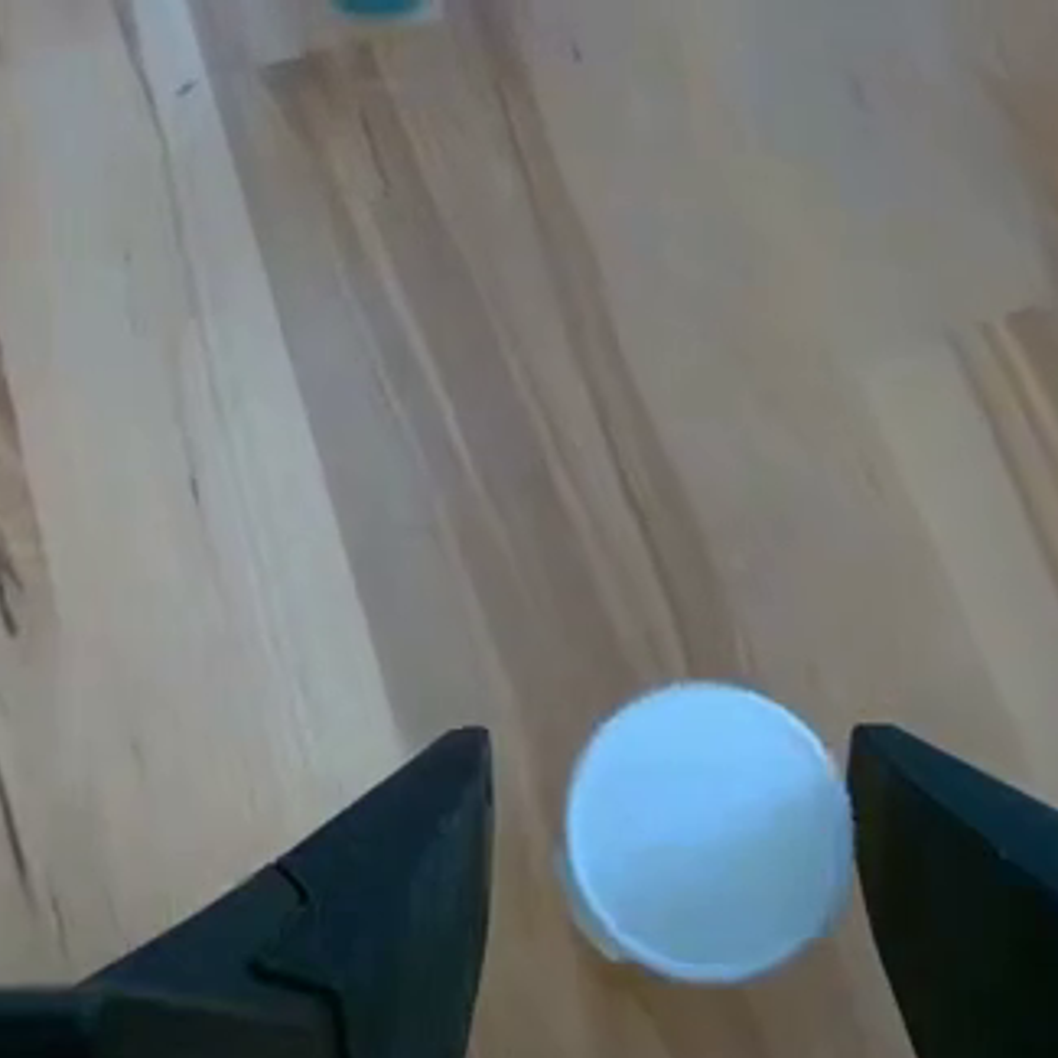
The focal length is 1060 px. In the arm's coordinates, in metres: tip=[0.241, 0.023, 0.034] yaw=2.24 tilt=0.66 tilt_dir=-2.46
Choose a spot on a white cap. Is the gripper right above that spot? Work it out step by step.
White cap: pixel (704, 828)
Where the gripper would land: (689, 767)
Error right in the picture ≈ -0.001 m
Error up in the picture ≈ -0.007 m
Picture right, in the arm's axes = (cos(yaw), sin(yaw)) = (cos(2.24), sin(2.24)) = (-0.620, 0.784)
Picture up, in the arm's axes = (-sin(yaw), cos(yaw)) = (-0.784, -0.620)
Move = error right × picture right + error up × picture up = -0.001 × (-0.620, 0.784) + (-0.007) × (-0.784, -0.620) = (0.006, 0.004) m
Target = tip + move = (0.241, 0.023) + (0.006, 0.004) = (0.247, 0.027) m
Length of the move = √(0.006² + 0.004²) = 0.007 m
Lined up (within 0.02 m)? 0.007 < 0.02, so yes
